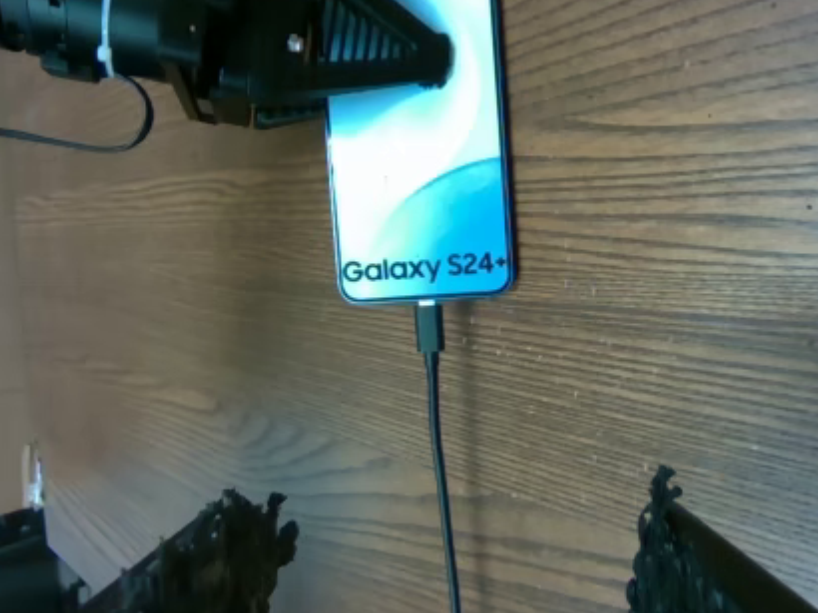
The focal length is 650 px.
The side-to-side move that centers the gripper on the phone is 21 millimeters left.
The distance from the camera to the phone is 281 millimeters.
From the wrist cam's viewpoint, getting the tool on the phone means going up.
